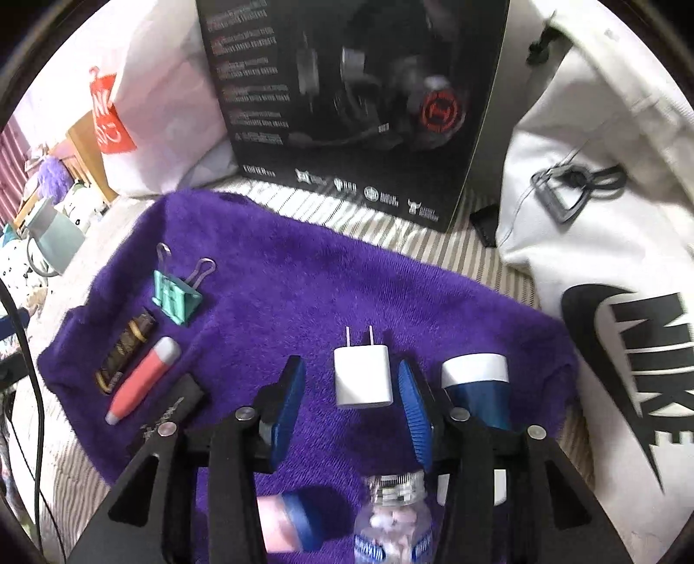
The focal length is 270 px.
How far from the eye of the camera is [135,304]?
16.9 cm

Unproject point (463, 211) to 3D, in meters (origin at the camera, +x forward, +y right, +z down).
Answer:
(0.217, 0.099, -0.075)

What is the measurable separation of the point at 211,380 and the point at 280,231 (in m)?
0.103

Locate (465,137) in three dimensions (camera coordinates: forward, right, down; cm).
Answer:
(12.7, 6.7, -9.3)

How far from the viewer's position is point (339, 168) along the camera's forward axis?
0.190 m

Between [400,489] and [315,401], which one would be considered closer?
[400,489]

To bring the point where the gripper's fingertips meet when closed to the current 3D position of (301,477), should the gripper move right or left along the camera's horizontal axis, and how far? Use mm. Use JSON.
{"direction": "left", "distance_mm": 28}

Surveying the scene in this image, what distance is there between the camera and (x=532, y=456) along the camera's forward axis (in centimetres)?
5.2

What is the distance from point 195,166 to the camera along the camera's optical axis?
213 mm

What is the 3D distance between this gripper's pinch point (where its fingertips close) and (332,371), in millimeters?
22

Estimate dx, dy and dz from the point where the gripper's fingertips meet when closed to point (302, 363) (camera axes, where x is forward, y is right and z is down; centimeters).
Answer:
(-1.6, -2.3, -0.7)

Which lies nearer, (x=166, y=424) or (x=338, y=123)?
(x=166, y=424)

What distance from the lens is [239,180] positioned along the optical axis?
24.2cm

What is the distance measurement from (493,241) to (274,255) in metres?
0.169

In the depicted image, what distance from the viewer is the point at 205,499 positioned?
0.105 m

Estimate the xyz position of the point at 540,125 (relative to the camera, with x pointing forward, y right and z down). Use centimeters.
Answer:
(10.1, 10.8, -9.8)

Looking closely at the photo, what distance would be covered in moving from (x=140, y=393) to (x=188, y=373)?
1.71 inches

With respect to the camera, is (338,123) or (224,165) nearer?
(338,123)

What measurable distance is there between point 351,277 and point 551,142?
5.94 inches

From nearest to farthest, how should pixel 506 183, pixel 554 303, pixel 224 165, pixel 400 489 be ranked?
pixel 400 489
pixel 554 303
pixel 506 183
pixel 224 165

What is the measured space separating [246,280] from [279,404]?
0.380 ft

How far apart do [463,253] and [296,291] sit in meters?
0.128

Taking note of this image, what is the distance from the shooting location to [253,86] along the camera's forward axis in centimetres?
14.5

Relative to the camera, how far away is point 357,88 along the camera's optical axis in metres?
0.127

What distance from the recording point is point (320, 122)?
0.520 ft

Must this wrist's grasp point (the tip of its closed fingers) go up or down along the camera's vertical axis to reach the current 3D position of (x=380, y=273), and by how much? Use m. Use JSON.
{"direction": "up", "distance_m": 0.049}

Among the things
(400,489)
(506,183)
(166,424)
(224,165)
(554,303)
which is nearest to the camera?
(166,424)
